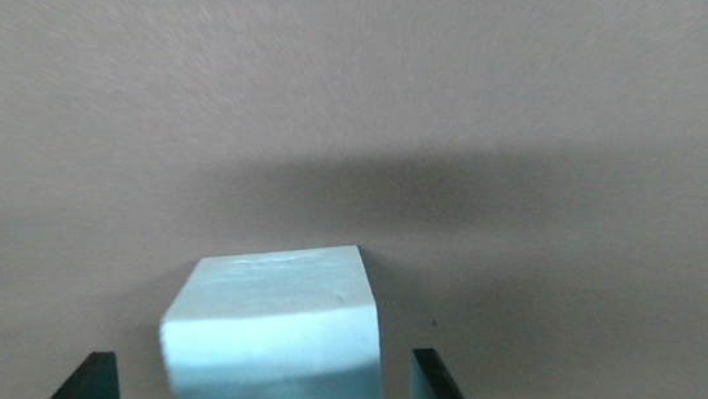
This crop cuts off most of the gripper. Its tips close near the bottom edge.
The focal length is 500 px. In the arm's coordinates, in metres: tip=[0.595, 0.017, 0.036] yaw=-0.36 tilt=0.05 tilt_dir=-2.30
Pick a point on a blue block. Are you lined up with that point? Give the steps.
Blue block: pixel (272, 340)
Where the gripper would land: (266, 383)
Offset right in the image ≈ 0.004 m
Offset up in the image ≈ 0.026 m
Image right, in the arm's axes = (cos(yaw), sin(yaw)) = (cos(-0.36), sin(-0.36)) = (0.936, -0.352)
Image up, in the arm's axes = (-sin(yaw), cos(yaw)) = (0.352, 0.936)
Move = offset right × image right + offset up × image up = 0.004 × (0.936, -0.352) + 0.026 × (0.352, 0.936) = (0.013, 0.023) m
Target = tip + move = (0.595, 0.017) + (0.013, 0.023) = (0.608, 0.040) m
Distance to move = √(0.013² + 0.023²) = 0.026 m
Lined up (within 0.02 m)? 0.026 ≥ 0.02, so no
